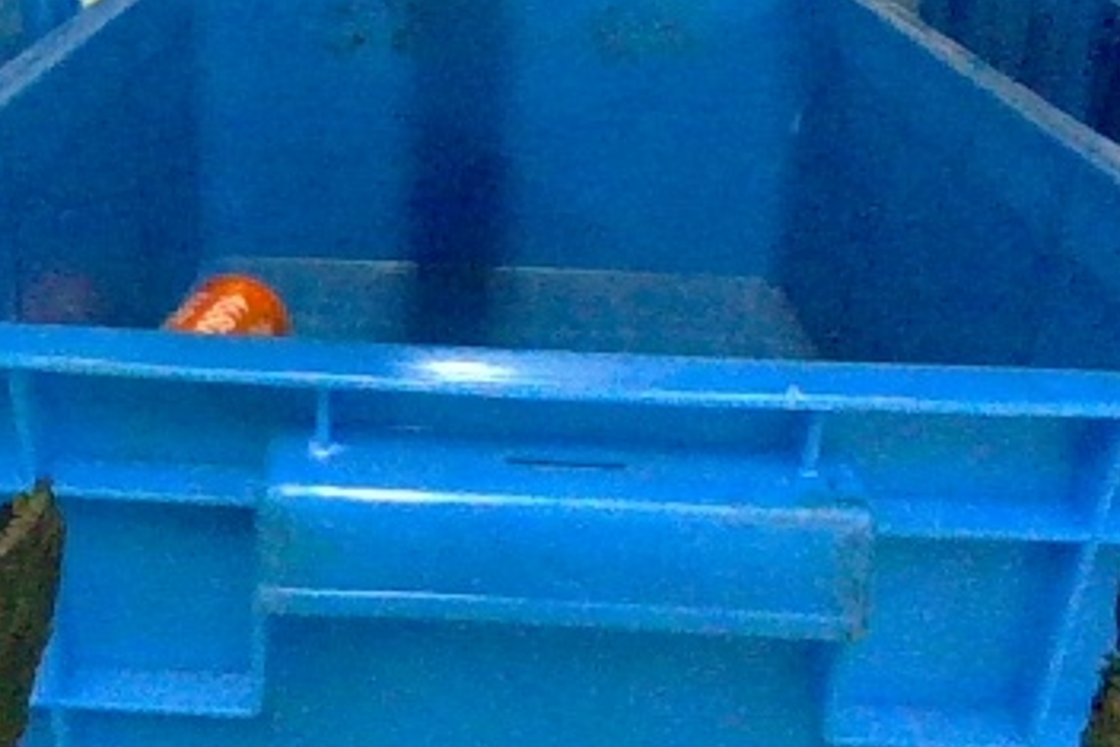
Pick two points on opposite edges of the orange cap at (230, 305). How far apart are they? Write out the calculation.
True size ≈ 4.3 cm
Endpoints: (179, 305), (284, 305)
Apparent size = 284 - 179 = 105 px
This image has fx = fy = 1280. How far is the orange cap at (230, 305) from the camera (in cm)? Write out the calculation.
Distance = focal length · true size / apparent size = 1280 · 4.3 / 105 = 52.4 cm
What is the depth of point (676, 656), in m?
0.234
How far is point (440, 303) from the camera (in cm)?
60.2
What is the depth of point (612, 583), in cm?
21.6
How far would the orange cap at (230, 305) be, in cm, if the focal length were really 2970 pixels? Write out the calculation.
Distance = focal length · true size / apparent size = 2970 · 4.3 / 105 = 121.6 cm
